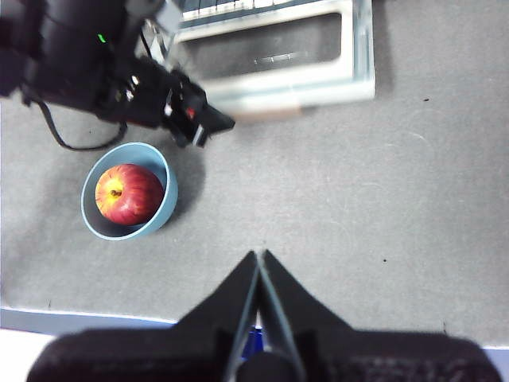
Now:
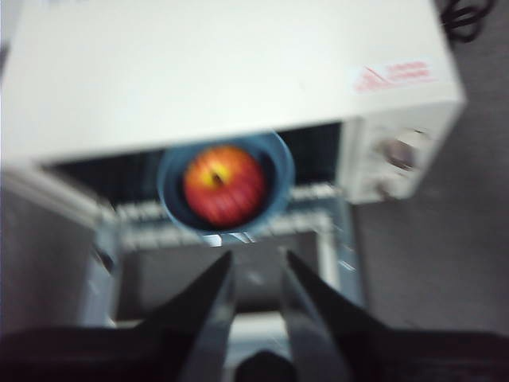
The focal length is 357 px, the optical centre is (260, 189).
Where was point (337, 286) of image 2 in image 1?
[351, 62]
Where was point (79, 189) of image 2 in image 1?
out of view
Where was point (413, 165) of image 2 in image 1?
out of view
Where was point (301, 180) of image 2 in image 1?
out of view
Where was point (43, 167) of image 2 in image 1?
out of view
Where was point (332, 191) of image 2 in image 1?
out of view
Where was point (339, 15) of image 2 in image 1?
out of view
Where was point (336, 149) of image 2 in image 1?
out of view
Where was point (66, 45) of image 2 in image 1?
out of view
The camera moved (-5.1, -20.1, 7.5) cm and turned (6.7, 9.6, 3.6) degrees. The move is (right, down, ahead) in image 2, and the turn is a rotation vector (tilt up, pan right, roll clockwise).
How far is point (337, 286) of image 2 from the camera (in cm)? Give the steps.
Same point in image 1: (351, 62)
Lens distortion: small
Corrected for the turn = (351, 62) rotated by (-6.7, -9.6, -3.6) degrees = (281, 107)
Parallax in y = 107 - 286 = -179 px
Pixels from centre = 107 - 189 = -82 px
Depth = (focal length * move down - pixels from centre * move ahead) / parallax = (357 * (-20.1) - (-82) * 7.5) / (-179) = (-7175.7 - (-615)) / (-179) = -6560.7 / (-179) = 36.7 cm
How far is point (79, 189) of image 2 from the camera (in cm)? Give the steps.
Same point in image 1: out of view, so can't triangulate
Depth: about 34.5 cm
